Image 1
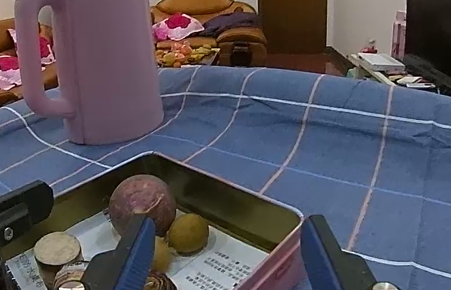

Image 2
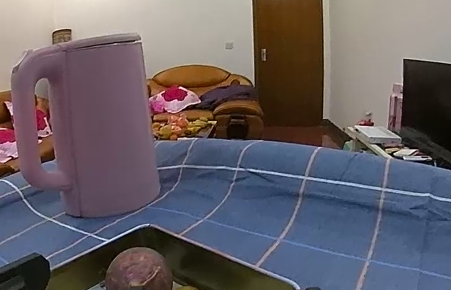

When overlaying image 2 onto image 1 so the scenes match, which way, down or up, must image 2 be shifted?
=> up
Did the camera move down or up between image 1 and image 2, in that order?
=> up
